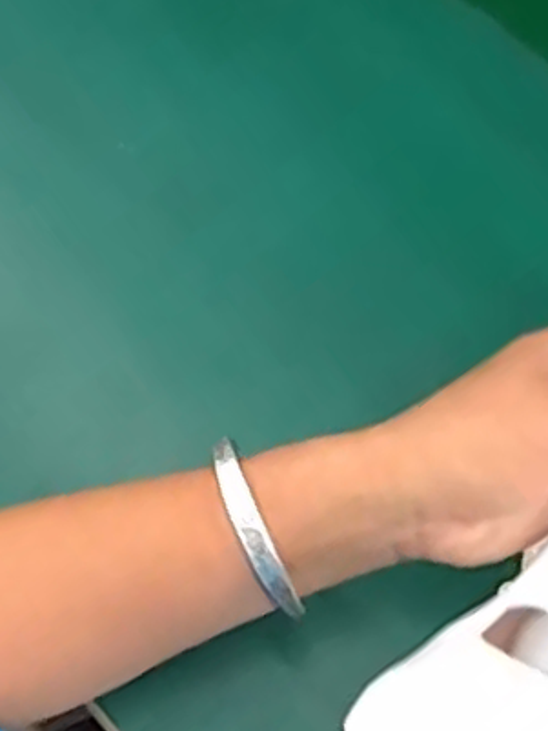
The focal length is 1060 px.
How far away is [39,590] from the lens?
38.8cm

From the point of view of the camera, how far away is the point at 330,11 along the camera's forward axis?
602 mm

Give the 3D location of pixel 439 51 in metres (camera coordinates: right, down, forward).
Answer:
(0.093, -0.175, 0.586)

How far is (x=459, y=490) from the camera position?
355 mm

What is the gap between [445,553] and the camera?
373mm

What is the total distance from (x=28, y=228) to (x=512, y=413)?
0.995ft

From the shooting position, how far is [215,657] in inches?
18.07

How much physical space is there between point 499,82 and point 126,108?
8.13 inches

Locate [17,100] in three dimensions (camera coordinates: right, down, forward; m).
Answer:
(-0.140, -0.145, 0.591)

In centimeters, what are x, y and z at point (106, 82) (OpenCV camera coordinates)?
(-9.2, -15.8, 59.8)

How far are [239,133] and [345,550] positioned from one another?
28.6cm

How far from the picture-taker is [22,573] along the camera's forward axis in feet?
1.280

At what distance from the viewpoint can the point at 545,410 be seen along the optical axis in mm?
352

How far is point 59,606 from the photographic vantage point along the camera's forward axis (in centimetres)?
38.7

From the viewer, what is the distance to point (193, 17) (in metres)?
0.608
